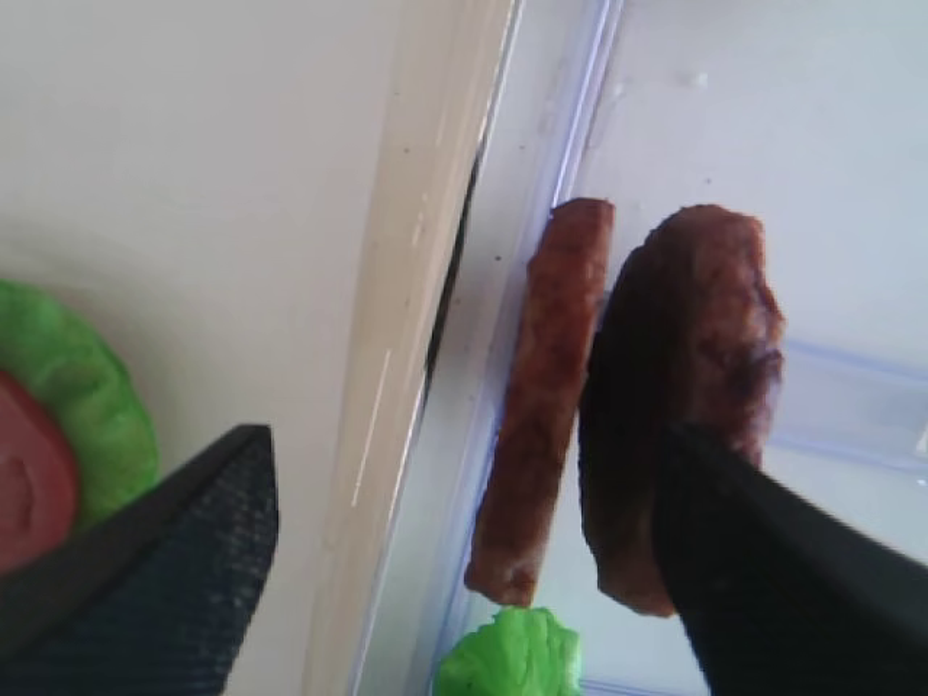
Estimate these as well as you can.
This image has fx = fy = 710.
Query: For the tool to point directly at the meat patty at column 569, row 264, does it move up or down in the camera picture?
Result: Up.
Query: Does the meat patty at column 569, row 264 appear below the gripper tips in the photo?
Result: No.
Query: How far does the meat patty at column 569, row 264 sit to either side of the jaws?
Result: Right: 0.7 inches.
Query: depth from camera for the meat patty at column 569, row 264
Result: 5.0 inches.
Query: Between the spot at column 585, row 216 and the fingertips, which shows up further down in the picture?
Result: The fingertips.
